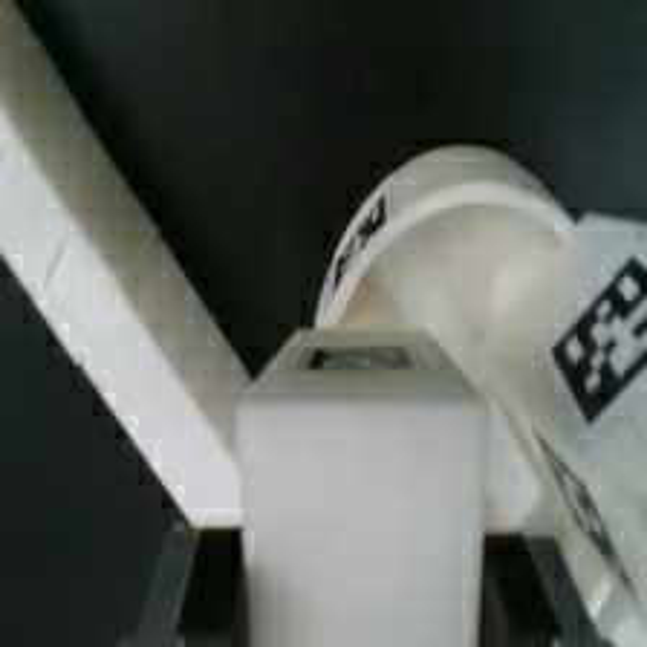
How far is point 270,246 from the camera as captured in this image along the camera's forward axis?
0.165m

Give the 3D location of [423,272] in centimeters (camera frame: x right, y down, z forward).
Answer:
(3.1, -0.8, 15.0)

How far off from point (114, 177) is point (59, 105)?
2.1 cm

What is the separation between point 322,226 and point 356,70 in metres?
0.032

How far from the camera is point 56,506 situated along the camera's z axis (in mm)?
197

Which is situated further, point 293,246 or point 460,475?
point 293,246

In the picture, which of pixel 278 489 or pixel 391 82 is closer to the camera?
pixel 278 489

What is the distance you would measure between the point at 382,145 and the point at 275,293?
49 mm

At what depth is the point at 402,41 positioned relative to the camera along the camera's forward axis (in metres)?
0.147

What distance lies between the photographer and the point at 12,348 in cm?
18.2

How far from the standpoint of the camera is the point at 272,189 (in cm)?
16.0

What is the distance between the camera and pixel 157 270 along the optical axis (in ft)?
0.519

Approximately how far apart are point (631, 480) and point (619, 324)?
26mm

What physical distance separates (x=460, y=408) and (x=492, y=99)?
0.327 ft

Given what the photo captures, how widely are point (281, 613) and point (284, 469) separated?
0.047 ft

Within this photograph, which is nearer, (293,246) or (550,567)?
(550,567)

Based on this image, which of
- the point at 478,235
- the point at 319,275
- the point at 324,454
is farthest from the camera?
the point at 319,275

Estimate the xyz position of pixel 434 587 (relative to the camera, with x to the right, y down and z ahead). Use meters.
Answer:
(0.017, 0.024, 0.072)

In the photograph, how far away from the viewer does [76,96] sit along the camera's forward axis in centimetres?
15.9

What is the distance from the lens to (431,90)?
0.149 metres

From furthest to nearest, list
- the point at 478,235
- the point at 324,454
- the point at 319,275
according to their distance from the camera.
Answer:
the point at 319,275 → the point at 478,235 → the point at 324,454

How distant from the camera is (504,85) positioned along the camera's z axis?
0.484ft

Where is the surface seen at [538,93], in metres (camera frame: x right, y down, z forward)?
(0.068, -0.041, 0.148)
